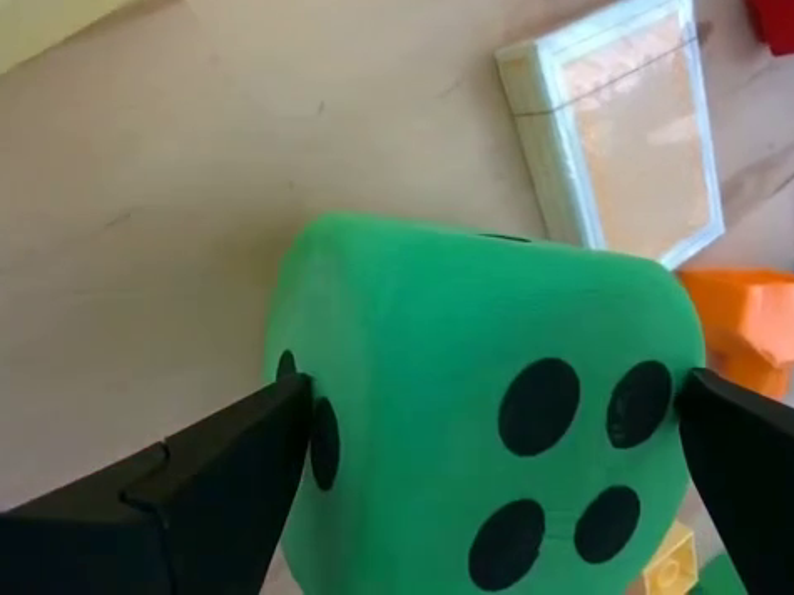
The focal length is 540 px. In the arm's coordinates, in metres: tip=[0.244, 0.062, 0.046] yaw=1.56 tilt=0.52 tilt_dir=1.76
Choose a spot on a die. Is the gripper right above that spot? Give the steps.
Die: at (487, 410)
Where the gripper would land: (492, 394)
Offset right in the picture ≈ -0.015 m
Offset up in the picture ≈ 0.009 m (as if seen from straight overhead; perspective puts the point's pixel below the landing spot)
Picture right, in the arm's axes = (cos(yaw), sin(yaw)) = (cos(1.56), sin(1.56)) = (0.011, 1.000)
Picture up, in the arm's axes = (-sin(yaw), cos(yaw)) = (-1.000, 0.011)
Move = offset right × picture right + offset up × picture up = -0.015 × (0.011, 1.000) + 0.009 × (-1.000, 0.011) = (-0.009, -0.015) m
Goal = tip + move = (0.244, 0.062) + (-0.009, -0.015) = (0.235, 0.047) m
Distance to move = √((-0.009)² + (-0.015)²) = 0.017 m
Lined up (within 0.02 m)? 0.017 < 0.02, so yes
